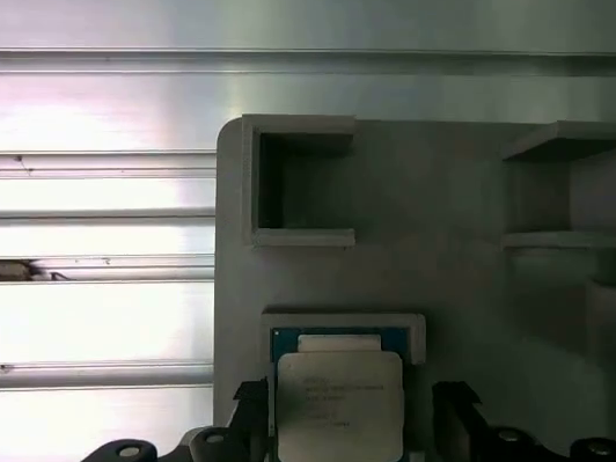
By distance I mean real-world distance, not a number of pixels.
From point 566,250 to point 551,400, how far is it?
57 mm

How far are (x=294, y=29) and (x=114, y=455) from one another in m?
0.153

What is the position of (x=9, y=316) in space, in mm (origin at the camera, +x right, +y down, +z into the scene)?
(-113, 32, 177)

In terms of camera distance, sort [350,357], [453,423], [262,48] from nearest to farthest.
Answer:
1. [453,423]
2. [350,357]
3. [262,48]

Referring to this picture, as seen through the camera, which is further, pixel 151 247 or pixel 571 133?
pixel 151 247

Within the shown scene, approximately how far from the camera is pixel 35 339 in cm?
17.7

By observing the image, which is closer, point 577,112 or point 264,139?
point 264,139

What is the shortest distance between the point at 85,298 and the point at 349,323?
101 mm

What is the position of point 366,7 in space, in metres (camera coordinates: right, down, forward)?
(0.023, -0.088, 0.177)

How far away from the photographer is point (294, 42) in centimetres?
17.7

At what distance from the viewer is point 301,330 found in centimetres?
15.9

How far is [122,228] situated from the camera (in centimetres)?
17.7

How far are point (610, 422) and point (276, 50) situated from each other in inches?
7.59

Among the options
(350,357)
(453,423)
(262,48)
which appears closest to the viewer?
(453,423)

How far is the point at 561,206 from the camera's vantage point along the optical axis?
17.1cm

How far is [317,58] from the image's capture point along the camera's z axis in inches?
7.00

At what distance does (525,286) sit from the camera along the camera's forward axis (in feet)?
0.560

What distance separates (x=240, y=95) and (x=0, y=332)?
128 mm

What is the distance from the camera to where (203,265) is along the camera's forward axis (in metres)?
0.177

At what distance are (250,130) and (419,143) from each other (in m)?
0.071

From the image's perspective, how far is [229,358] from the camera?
0.558ft

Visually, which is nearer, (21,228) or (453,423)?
(453,423)

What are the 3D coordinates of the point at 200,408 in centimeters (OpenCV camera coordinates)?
(-4.0, 6.7, 17.5)
